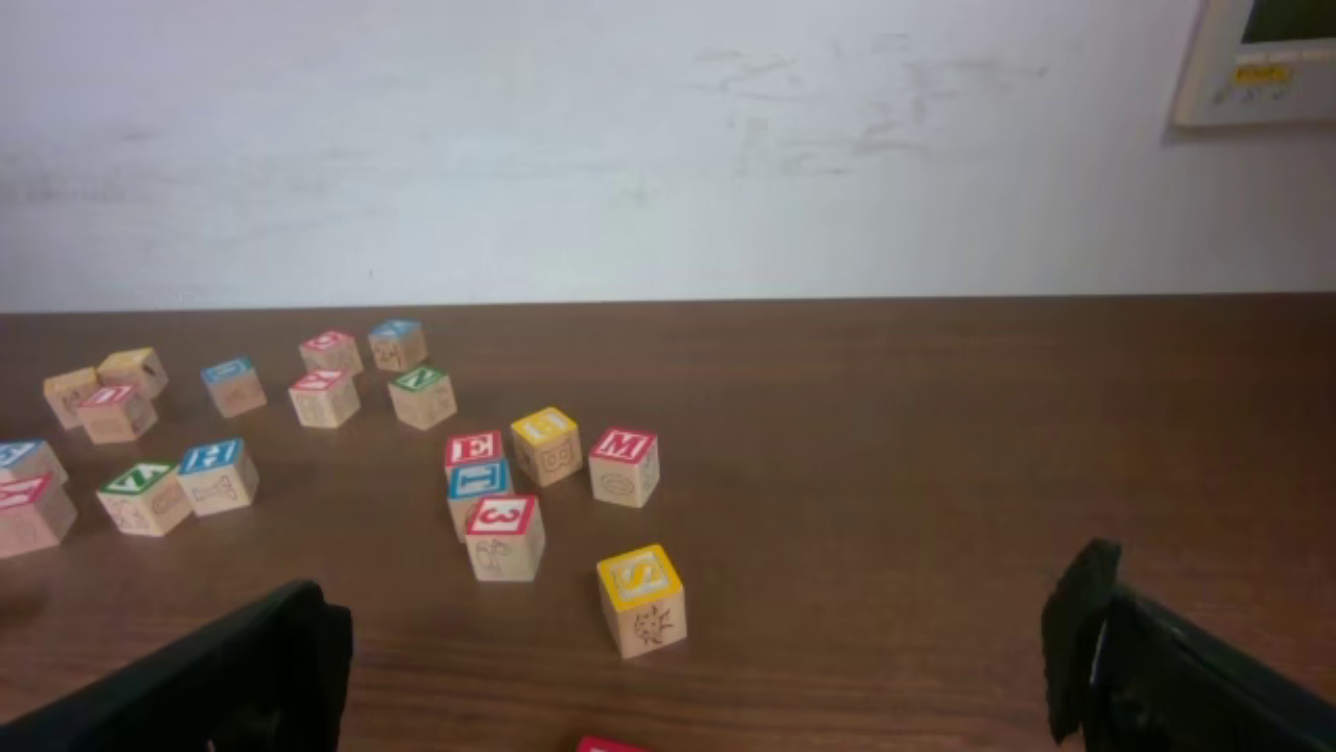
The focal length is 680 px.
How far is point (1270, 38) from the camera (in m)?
0.47
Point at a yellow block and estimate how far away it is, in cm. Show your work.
Position in the image: (637, 575)
Edges: (606, 588), (673, 566)
Apparent size = sqrt((673 - 606)^2 + (588 - 566)^2) = 71 px
True size: about 3.1 cm
Depth = focal length * true size / apparent size = 680 * 3.1 / 71 = 29.7 cm
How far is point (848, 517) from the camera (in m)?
0.36
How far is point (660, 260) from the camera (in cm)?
61.6
